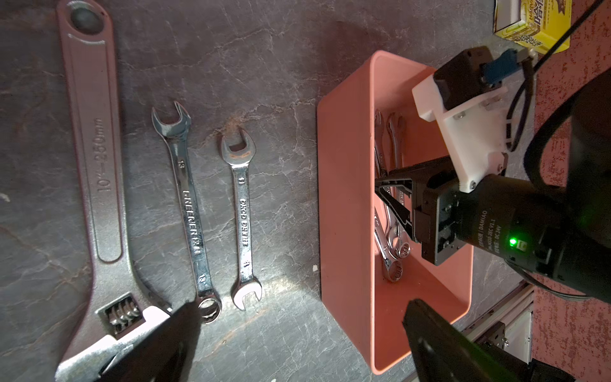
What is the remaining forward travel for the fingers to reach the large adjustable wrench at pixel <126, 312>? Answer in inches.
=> 1.3 inches
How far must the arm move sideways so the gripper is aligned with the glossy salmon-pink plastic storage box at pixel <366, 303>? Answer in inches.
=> right: 1.9 inches
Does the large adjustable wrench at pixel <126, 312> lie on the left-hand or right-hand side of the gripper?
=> left
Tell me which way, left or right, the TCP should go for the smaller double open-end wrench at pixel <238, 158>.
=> left
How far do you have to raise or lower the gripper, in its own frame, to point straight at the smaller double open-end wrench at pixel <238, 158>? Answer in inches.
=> up: 1.1 inches
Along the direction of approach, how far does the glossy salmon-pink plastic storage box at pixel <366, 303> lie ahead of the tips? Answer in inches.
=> 1.9 inches
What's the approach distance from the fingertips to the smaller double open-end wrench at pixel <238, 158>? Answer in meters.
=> 0.113 meters
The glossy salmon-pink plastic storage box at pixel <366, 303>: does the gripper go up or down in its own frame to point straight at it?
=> down
